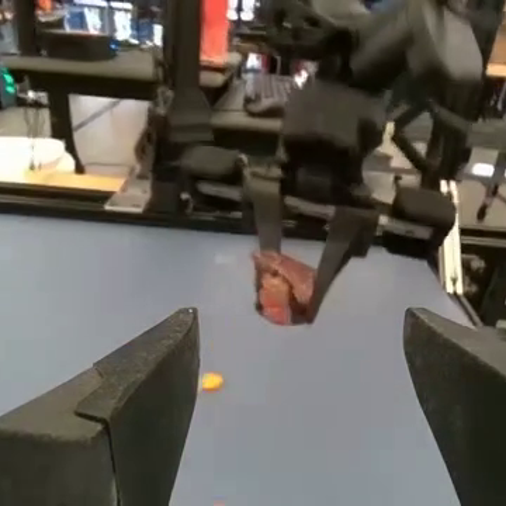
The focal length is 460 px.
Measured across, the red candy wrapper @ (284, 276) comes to 3.7 centimeters.
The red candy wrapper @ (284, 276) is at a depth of 29.0 centimeters.
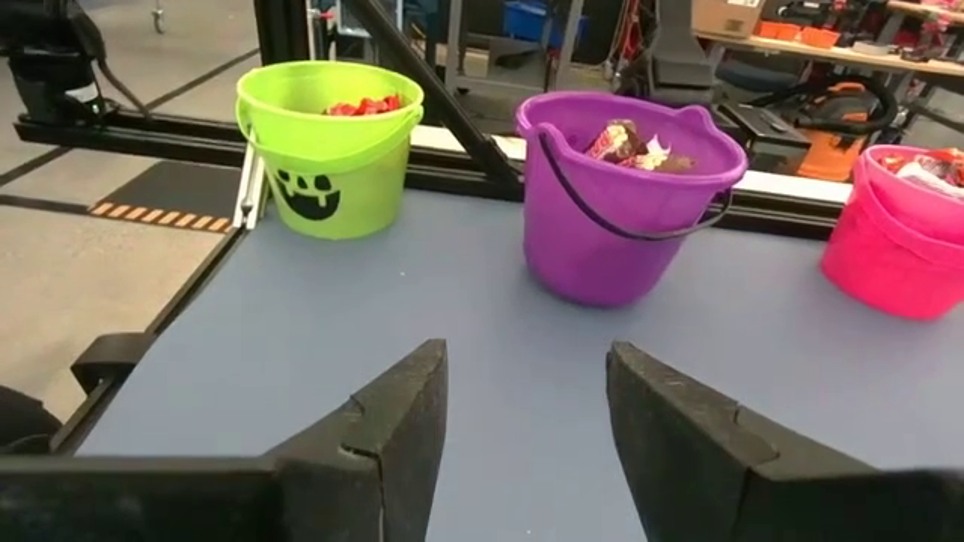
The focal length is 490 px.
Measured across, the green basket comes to 11.4 centimeters.
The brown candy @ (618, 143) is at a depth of 37.4 centimeters.
